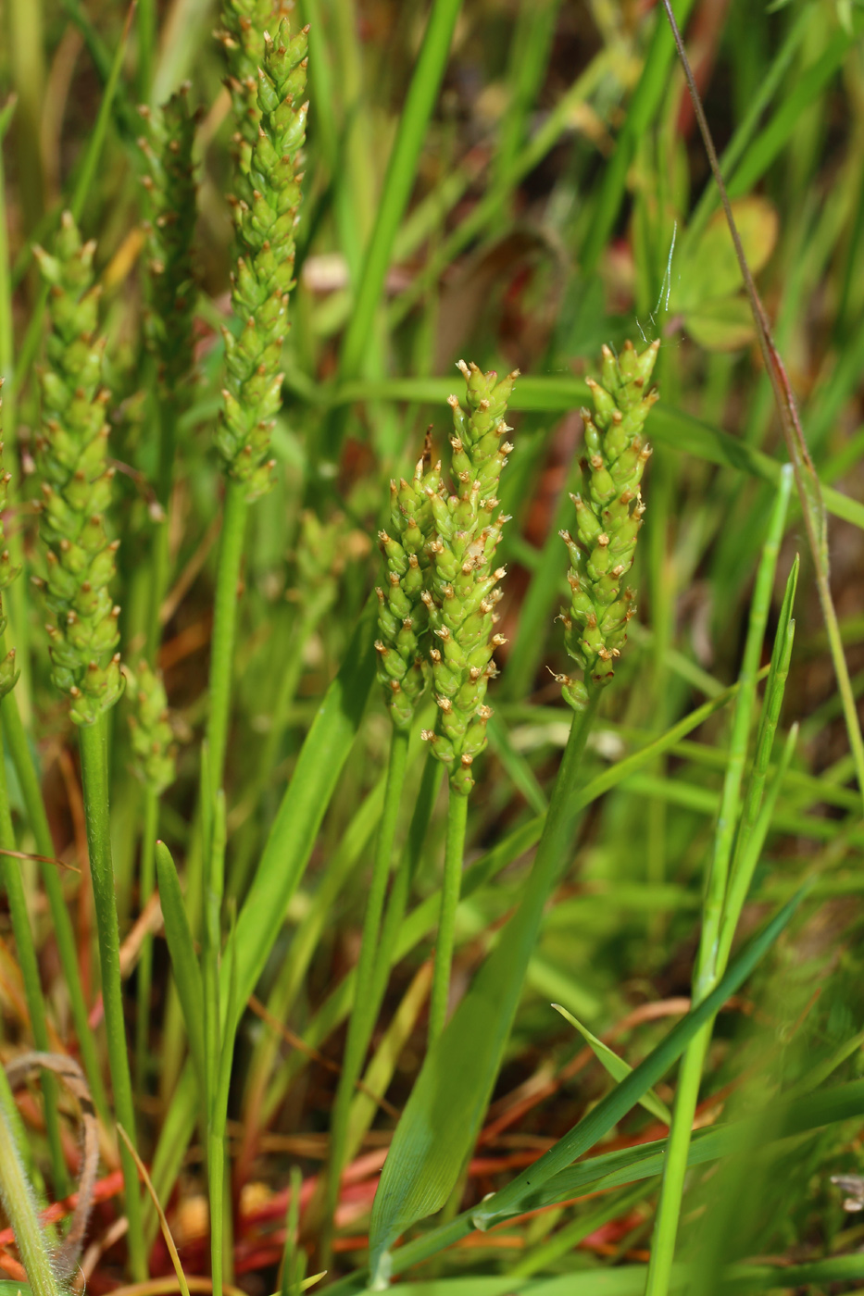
Prompt: What is the direct line distance between the slender green stem at (109, 967) and the grass blade at (617, 1065)? No need to be exact. Spell it out.
Response: thirty-five millimetres

Prompt: Along the viewing direction, how far away is the grass blade at (617, 1065)? No need to be exact. Spell it out.
Response: ninety-six millimetres

Prompt: How far is the slender green stem at (109, 967) from me, looking through this camera? No need to be exact. Spell it out.
Response: one hundred one millimetres

